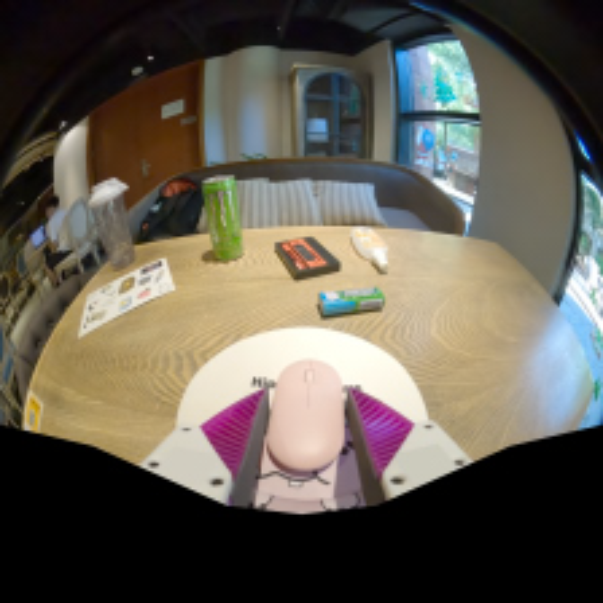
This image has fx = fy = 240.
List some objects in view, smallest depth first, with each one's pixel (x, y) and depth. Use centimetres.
1. white round mat: [230, 375]; 21.9 cm
2. green blue battery: [356, 300]; 28.5 cm
3. green drink can: [222, 208]; 35.1 cm
4. white sticker sheet: [152, 281]; 36.9 cm
5. black red cassette tape: [305, 257]; 38.5 cm
6. white glue bottle: [367, 243]; 41.1 cm
7. black backpack: [170, 216]; 104.0 cm
8. striped cushion: [340, 203]; 109.5 cm
9. striped cushion: [294, 200]; 110.5 cm
10. striped cushion: [254, 195]; 110.6 cm
11. brown sofa: [407, 197]; 127.0 cm

